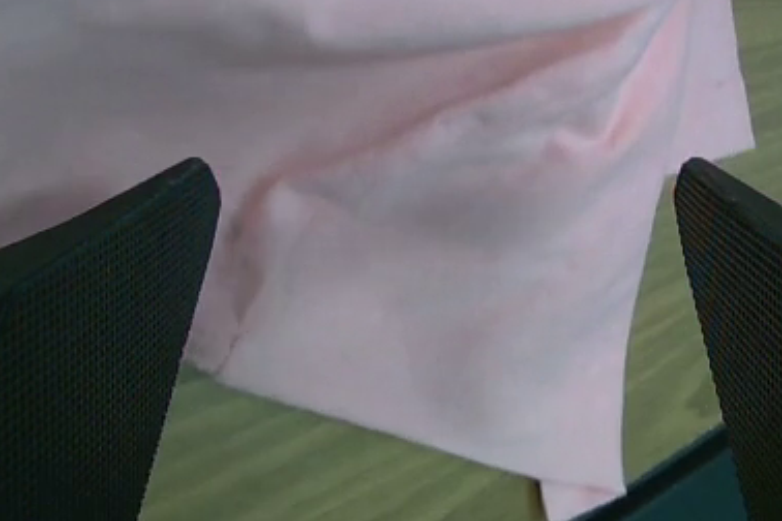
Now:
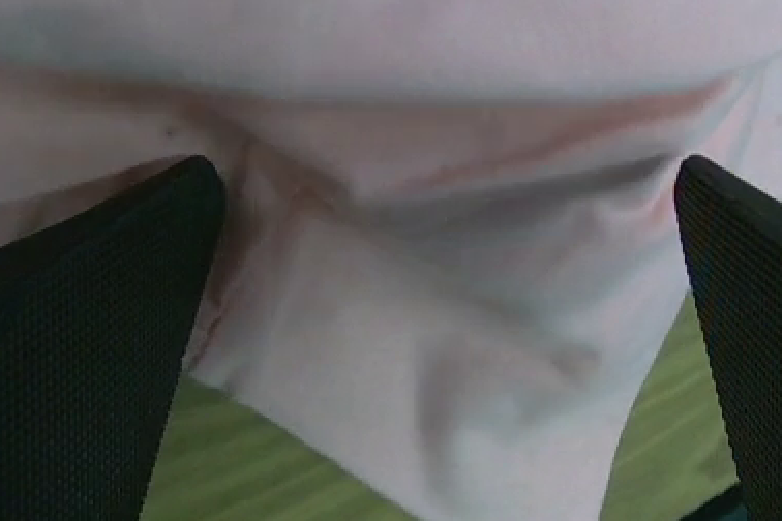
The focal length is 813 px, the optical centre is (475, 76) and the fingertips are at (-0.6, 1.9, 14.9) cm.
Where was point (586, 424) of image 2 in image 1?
[592, 347]
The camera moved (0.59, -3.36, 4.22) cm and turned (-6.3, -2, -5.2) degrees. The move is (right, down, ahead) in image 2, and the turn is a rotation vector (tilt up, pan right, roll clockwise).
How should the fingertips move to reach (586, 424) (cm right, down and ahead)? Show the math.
Same point in image 1: (592, 347)
Lens distortion: small
With the camera's turn undone = (592, 347) rotated by (6.3, 2, 5.2) degrees = (597, 262)
Disparity in y = 262 - 424 = -162 px
Pixels from centre = 262 - 76 = 186 px
Depth = (focal length * move down - pixels from centre * move ahead) / disparity = (813 * (-3.36) - 186 * 4.22) / (-162) = (-2731.68 - 784.92) / (-162) = -3516.6 / (-162) = 21.7 cm
Right of the camera = (x - centre x) * depth / focal length = (586 - 475) * 21.7 / 813 = 3.0 cm
Down from the camera = (y - centre y) * depth / focal length = (424 - 76) * 21.7 / 813 = 9.3 cm
From the fingertips = (right, down, depth) - fingertips = (3.0, 9.3, 21.7) - (-0.6, 1.9, 14.9) = (3.6, 7.4, 6.8) cm
Between the fingers? no
